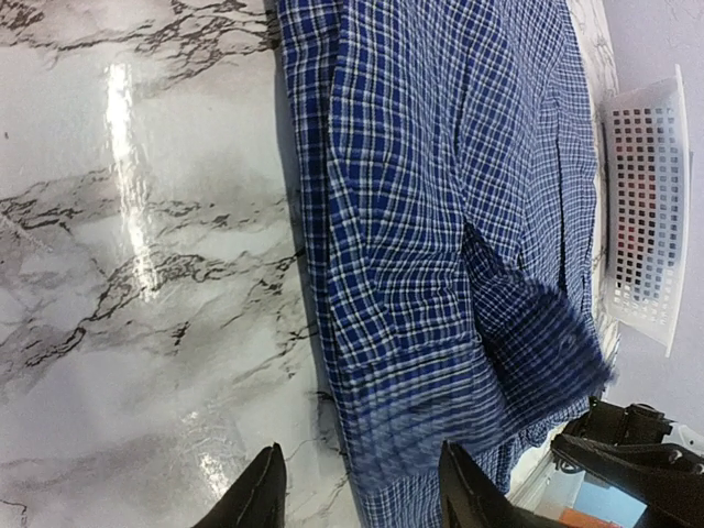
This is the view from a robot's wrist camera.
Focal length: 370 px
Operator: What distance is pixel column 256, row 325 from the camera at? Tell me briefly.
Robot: Roughly 118 millimetres.
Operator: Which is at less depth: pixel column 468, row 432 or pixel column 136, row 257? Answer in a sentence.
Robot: Pixel column 136, row 257 is the nearer one.
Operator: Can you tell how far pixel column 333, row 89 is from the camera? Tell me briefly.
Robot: Estimated at 99 millimetres.
